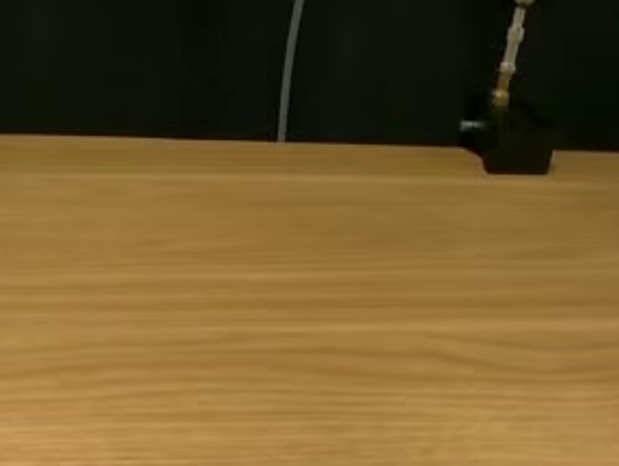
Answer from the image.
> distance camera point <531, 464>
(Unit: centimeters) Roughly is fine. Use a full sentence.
The distance between the camera and point <531, 464> comes out to 34 cm.
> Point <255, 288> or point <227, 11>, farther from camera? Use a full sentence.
Between point <255, 288> and point <227, 11>, the more distant from the lens is point <227, 11>.
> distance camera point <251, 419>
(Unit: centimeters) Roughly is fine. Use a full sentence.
Relative to the camera, point <251, 419> sits at a depth of 34 cm.
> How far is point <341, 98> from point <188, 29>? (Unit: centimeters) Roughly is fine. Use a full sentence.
In the real scene, point <341, 98> and point <188, 29> are separated by 13 cm, point to point.
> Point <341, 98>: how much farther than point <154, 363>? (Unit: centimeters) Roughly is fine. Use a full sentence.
The additional distance from the camera to point <341, 98>, beyond point <154, 363>, is 32 cm.
